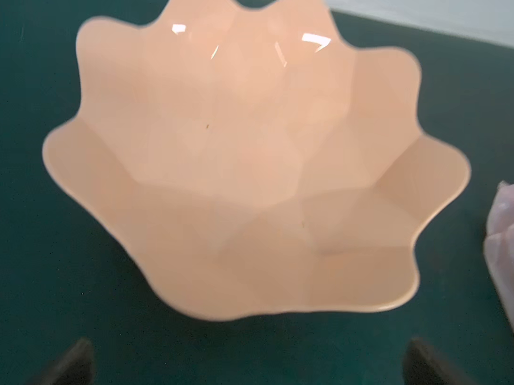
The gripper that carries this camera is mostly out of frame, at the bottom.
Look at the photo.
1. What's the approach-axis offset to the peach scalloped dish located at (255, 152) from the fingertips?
17.4cm
